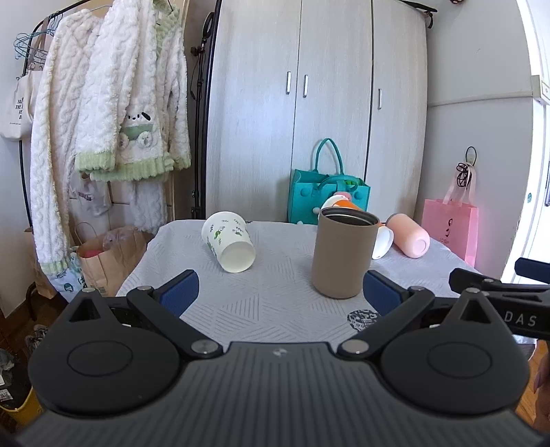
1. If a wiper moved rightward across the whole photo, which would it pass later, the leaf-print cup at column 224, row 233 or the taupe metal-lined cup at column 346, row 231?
the taupe metal-lined cup
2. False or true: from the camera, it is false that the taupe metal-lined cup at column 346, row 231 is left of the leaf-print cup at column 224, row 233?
true
